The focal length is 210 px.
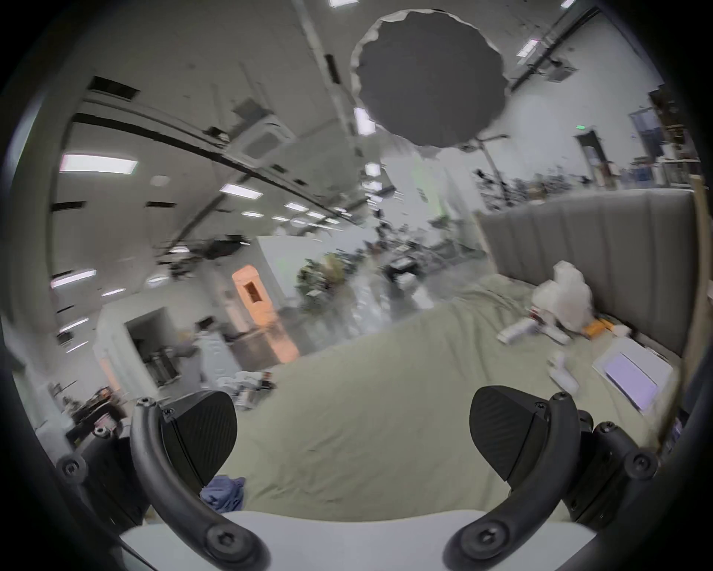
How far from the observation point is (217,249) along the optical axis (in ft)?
20.925

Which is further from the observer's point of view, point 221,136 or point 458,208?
point 221,136

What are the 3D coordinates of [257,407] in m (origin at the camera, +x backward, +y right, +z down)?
(-0.876, -0.502, 0.613)

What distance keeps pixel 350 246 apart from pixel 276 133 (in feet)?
17.402

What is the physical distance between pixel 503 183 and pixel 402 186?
5065 mm

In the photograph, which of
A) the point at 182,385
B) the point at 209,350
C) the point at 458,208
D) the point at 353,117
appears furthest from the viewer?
the point at 353,117

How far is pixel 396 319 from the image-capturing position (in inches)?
99.08

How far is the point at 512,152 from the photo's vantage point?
6340 mm

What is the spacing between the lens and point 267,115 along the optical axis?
2.295m

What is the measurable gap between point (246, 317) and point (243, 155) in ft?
20.071

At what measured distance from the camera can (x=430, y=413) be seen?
47.9 cm

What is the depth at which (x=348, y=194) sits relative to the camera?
7.798 m

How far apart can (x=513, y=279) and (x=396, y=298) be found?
252.1 cm

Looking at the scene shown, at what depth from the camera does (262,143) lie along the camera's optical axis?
2.771 metres

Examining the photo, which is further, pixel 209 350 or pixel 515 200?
pixel 515 200

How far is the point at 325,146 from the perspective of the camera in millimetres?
6461

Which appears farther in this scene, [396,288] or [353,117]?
[353,117]

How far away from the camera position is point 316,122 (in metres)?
5.152

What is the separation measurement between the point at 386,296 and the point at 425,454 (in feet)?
11.269

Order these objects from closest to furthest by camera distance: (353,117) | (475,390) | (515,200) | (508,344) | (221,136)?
(475,390) < (508,344) < (221,136) < (353,117) < (515,200)

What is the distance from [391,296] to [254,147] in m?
3.480

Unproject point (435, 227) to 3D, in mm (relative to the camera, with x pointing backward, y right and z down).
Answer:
(-3697, 1485, -1094)

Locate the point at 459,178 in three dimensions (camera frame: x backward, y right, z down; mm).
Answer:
(-2628, 1514, -1585)
